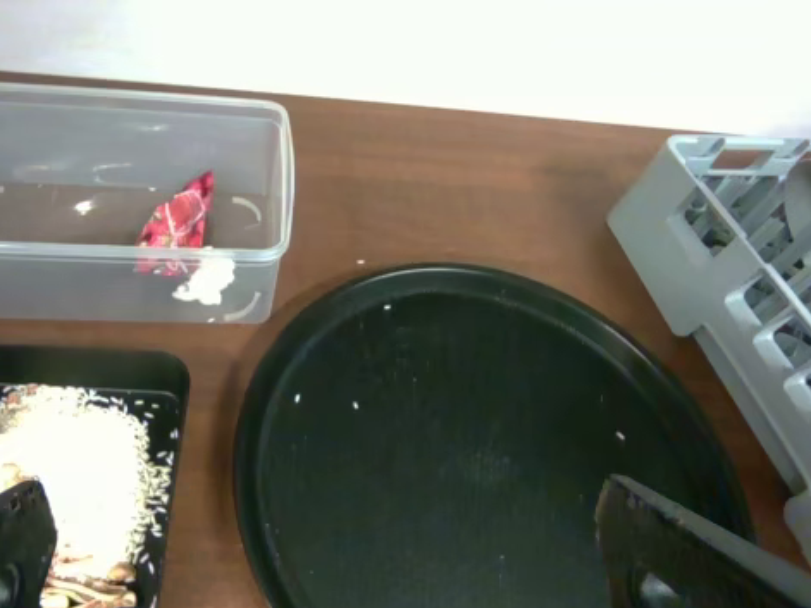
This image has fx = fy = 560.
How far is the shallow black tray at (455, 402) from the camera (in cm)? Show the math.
True span ≈ 36.8 cm
Edge pixels: (238, 442), (715, 442)
Span in the image = 715 - 238 = 477 px
Depth = focal length · true span / span in the image = 560 · 36.8 / 477 = 43.2 cm
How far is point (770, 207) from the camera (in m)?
0.587
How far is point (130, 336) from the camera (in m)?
0.440
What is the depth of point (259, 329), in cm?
46.3
